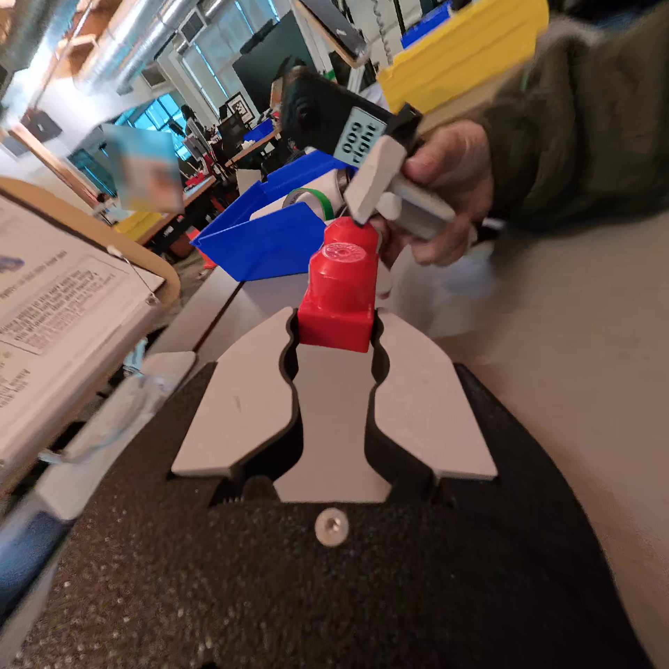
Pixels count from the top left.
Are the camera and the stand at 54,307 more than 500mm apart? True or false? False
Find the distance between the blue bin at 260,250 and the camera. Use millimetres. 416mm
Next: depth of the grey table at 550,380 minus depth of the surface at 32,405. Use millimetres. -75mm
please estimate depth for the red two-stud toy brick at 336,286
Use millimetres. 107mm
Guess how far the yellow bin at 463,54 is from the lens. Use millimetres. 527mm
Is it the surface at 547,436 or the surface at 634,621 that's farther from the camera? The surface at 547,436
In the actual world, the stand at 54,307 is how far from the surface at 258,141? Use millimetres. 3399mm
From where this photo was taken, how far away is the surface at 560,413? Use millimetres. 156mm
